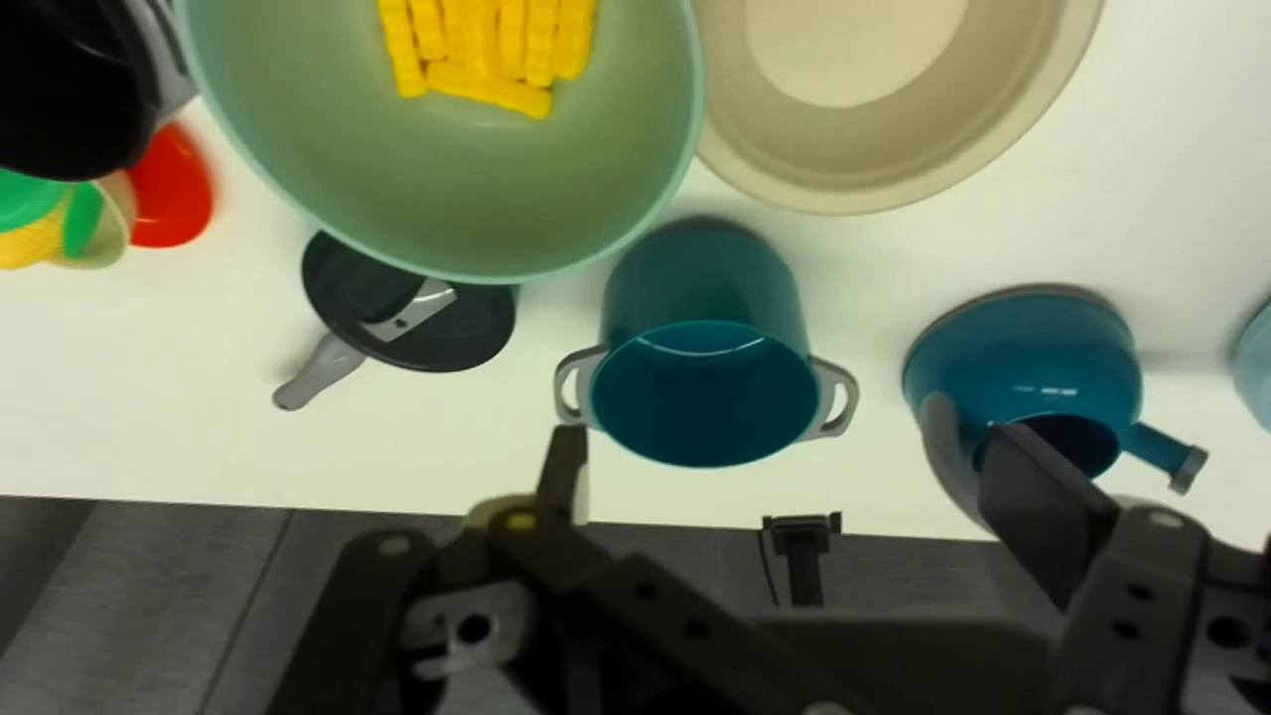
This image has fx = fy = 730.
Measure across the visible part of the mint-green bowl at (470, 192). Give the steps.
Real span ≈ 15.7 cm
Opposite edges: (234, 142), (696, 142)
Apparent span = 696 − 234 = 462 px
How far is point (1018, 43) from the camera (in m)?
0.292
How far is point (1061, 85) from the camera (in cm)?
29.2
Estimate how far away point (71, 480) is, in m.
0.613
